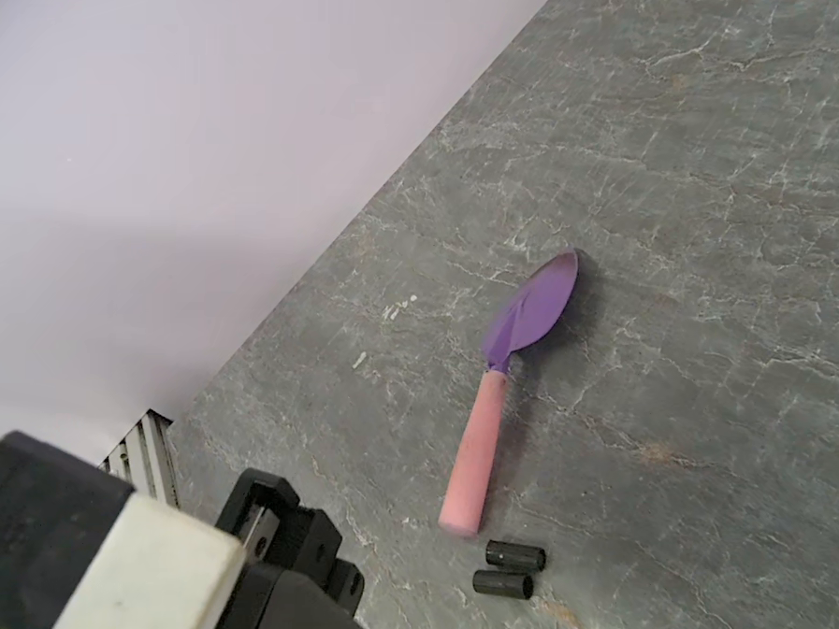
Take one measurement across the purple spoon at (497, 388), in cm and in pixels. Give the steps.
Real size ≈ 19.3 cm
Opposite edges: (443, 528), (548, 262)
Apparent size = √((548 − 443)² + (528 − 262)²) = 286 px
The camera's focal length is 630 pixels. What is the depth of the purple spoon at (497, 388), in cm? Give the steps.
Distance from the camera = focal length × real size / apparent size = 630 × 19.3 / 286 = 42.5 cm
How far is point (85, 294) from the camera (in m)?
0.621
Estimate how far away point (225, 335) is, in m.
0.697
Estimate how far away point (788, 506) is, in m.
0.303
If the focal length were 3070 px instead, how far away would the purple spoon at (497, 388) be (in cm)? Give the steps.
Distance from the camera = focal length × real size / apparent size = 3070 × 19.3 / 286 = 207.2 cm
